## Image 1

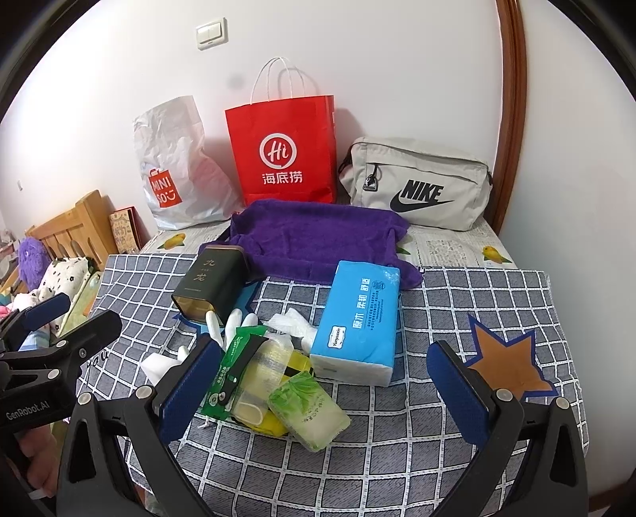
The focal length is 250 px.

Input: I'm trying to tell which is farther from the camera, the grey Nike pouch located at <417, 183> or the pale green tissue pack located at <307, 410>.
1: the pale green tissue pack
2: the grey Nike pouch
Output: 2: the grey Nike pouch
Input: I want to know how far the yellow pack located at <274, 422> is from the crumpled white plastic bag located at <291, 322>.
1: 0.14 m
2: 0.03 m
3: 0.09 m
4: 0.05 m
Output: 1: 0.14 m
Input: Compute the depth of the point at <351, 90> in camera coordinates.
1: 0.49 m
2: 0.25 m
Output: 1: 0.49 m
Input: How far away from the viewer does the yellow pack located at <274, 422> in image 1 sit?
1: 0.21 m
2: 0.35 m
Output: 1: 0.21 m
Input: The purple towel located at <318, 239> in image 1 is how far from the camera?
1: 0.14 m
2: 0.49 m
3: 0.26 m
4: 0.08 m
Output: 2: 0.49 m
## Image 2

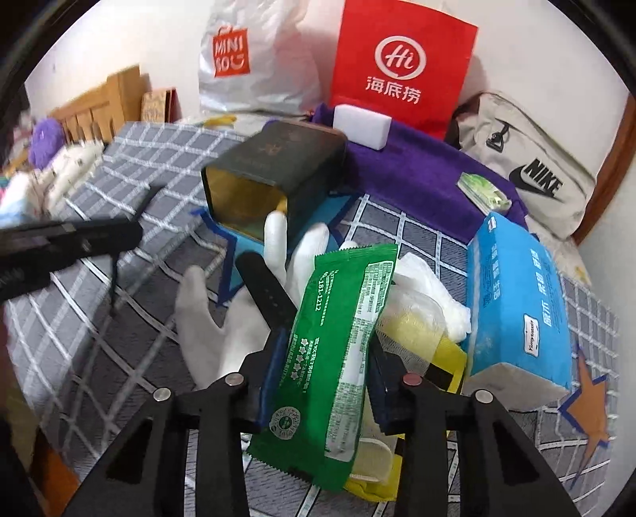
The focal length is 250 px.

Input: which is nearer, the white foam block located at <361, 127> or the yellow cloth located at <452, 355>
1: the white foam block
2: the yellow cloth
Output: 2: the yellow cloth
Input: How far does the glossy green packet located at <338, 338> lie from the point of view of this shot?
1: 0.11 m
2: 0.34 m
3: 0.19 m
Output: 1: 0.11 m
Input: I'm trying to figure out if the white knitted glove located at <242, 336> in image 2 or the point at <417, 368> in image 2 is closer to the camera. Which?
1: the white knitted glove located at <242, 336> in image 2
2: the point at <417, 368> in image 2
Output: 2: the point at <417, 368> in image 2
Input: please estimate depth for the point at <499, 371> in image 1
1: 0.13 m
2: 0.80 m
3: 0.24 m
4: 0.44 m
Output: 3: 0.24 m
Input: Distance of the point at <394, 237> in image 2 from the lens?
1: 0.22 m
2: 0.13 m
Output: 1: 0.22 m
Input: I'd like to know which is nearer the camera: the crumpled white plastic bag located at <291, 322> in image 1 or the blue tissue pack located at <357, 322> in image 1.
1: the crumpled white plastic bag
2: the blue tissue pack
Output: 2: the blue tissue pack
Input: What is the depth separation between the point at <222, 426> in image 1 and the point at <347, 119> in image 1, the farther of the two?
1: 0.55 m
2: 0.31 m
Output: 2: 0.31 m
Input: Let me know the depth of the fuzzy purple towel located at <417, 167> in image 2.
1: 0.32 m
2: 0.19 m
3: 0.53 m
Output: 1: 0.32 m
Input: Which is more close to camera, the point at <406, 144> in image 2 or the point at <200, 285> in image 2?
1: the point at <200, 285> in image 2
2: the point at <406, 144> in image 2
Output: 1: the point at <200, 285> in image 2
